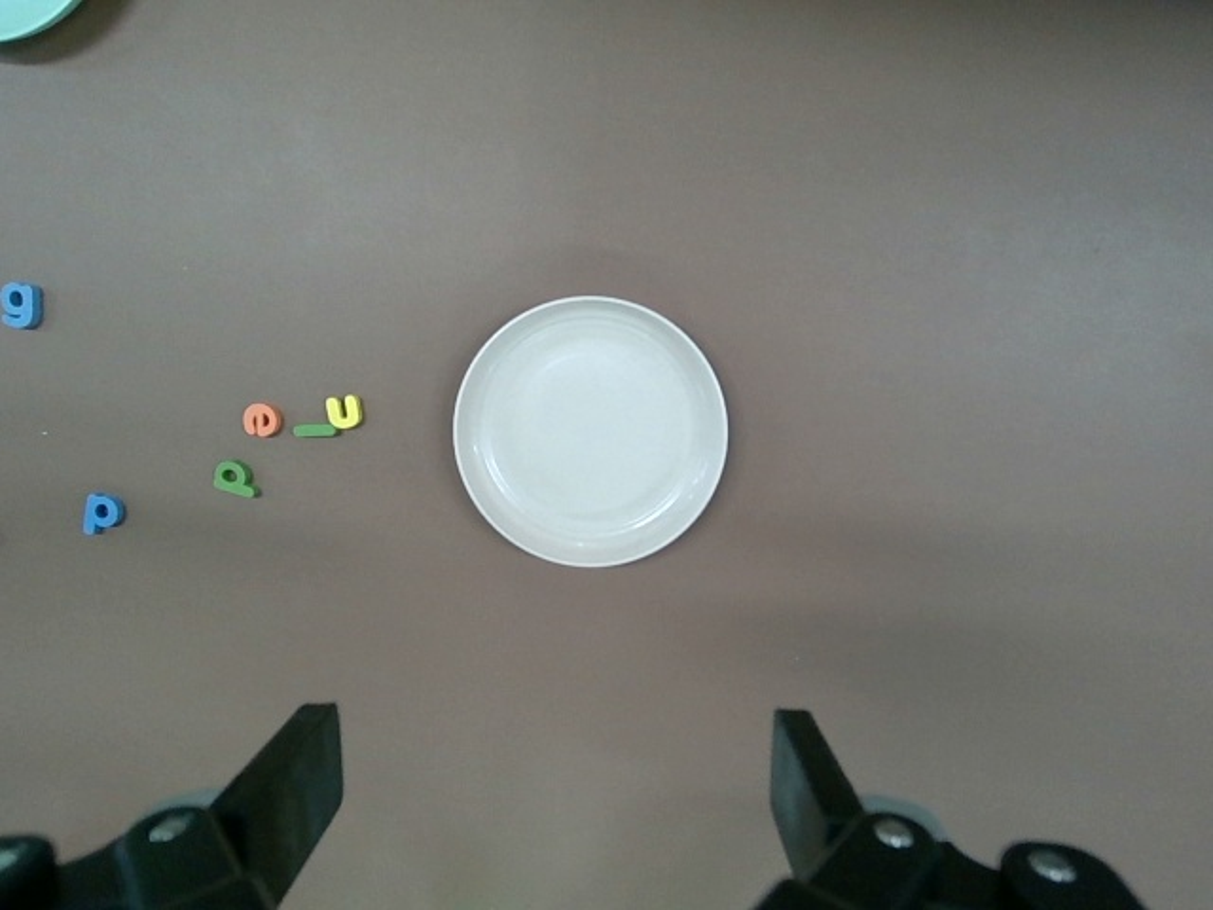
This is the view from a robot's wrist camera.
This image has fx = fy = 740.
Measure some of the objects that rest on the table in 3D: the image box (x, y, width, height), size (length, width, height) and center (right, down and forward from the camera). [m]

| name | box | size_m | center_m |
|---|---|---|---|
| white plate | [453, 298, 275, 269] | [0.195, 0.194, 0.019] | [-0.012, -0.016, 0.548] |

